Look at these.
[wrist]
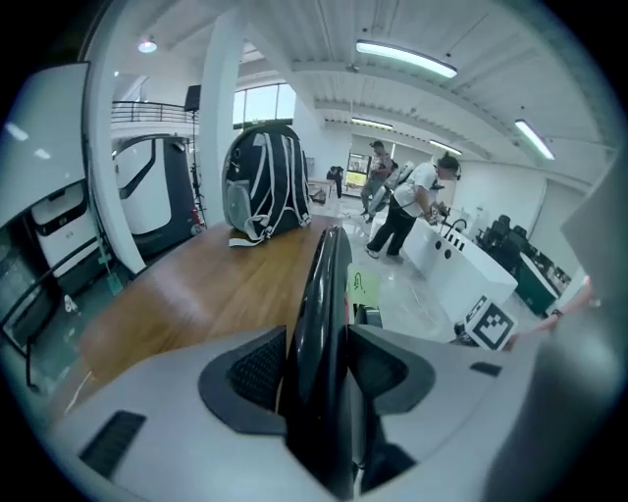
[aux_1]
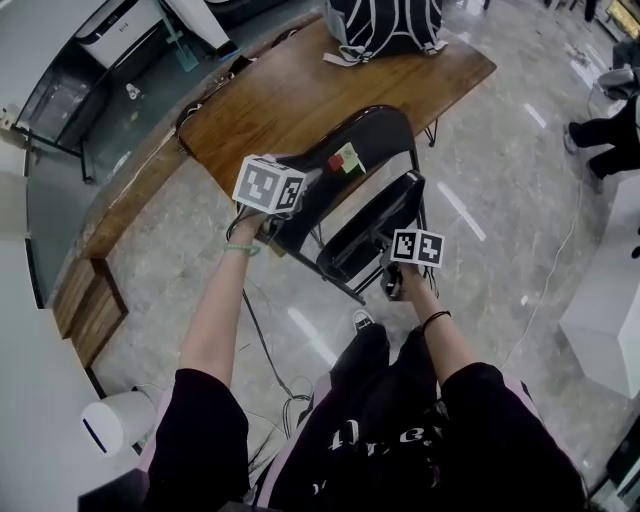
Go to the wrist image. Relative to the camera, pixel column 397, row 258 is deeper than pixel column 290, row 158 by 154.5 cm.
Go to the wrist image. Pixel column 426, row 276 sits 166.6 cm from the camera.
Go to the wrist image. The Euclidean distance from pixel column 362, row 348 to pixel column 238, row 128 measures 628.9 cm.
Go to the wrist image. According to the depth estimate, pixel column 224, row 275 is 36.2 cm from the camera.
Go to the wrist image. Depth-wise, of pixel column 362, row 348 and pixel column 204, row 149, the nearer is pixel column 362, row 348.
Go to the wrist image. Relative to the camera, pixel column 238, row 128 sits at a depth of 383.4 cm.
